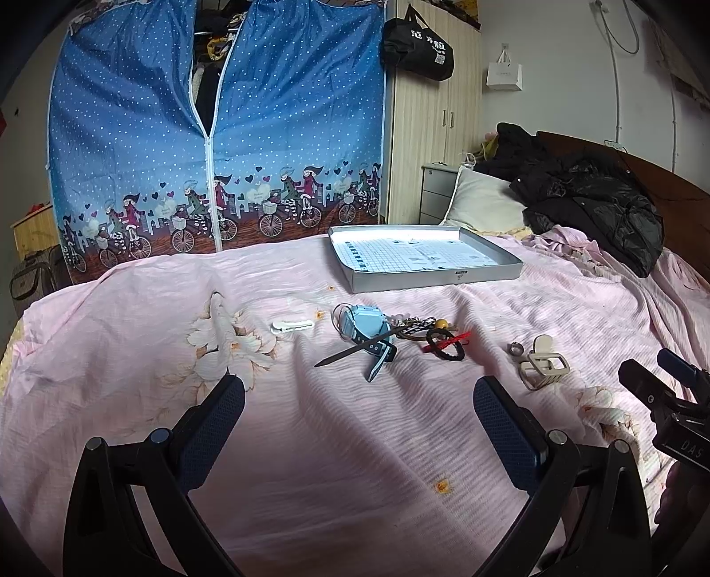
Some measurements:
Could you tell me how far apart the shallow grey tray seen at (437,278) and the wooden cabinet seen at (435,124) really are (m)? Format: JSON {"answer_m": 1.243}
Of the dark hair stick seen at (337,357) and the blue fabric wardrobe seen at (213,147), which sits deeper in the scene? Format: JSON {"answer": "blue fabric wardrobe"}
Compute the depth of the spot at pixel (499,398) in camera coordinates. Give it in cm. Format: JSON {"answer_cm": 8.4}
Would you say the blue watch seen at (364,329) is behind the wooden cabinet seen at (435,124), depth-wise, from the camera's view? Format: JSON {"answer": false}
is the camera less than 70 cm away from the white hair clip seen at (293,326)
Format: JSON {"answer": true}
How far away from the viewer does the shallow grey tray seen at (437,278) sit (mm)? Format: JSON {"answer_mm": 426}
